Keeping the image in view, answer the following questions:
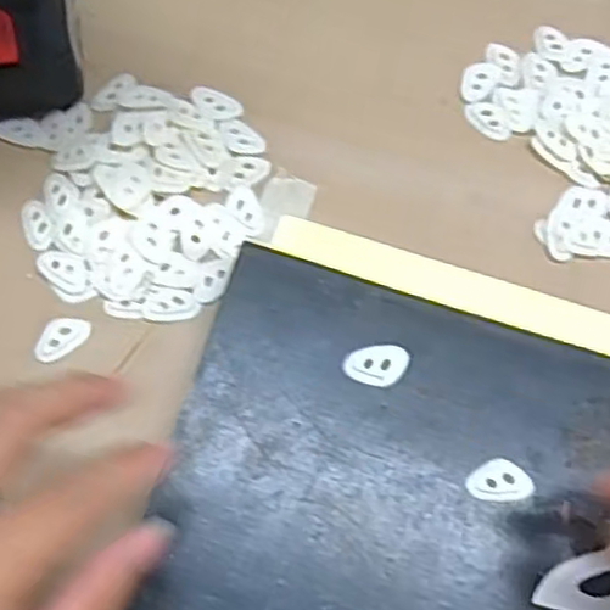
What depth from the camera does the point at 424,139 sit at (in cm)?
40.4

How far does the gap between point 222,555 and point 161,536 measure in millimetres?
58

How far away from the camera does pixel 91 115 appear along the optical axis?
15.36 inches

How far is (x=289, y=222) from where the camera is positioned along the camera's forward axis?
0.379 meters

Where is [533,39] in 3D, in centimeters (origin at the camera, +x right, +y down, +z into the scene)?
(11.9, -13.8, 42.8)

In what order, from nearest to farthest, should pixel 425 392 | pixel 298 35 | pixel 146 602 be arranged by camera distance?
pixel 146 602
pixel 425 392
pixel 298 35

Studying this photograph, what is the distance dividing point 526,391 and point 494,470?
0.037 metres

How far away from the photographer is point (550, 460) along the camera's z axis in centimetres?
32.3

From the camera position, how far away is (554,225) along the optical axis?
0.384 m

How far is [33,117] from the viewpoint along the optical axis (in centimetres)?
38.8

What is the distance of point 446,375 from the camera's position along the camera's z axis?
1.094ft

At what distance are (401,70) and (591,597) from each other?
0.873 feet

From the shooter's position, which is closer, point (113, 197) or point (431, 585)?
point (431, 585)

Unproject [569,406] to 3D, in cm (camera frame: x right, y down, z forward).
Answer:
(10.9, 4.2, 33.3)

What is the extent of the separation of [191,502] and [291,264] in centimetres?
10.8

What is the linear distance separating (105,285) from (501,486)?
19.1 cm

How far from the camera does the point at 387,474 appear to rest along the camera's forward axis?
12.49 inches

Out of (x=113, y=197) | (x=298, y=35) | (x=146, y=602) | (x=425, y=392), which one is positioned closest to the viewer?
(x=146, y=602)

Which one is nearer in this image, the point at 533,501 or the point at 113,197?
the point at 533,501

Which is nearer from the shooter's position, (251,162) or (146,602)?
(146,602)

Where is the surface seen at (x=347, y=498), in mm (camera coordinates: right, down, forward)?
(17, 77, 312)

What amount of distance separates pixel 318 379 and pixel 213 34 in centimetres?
20.1

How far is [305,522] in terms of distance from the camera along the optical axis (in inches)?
12.12
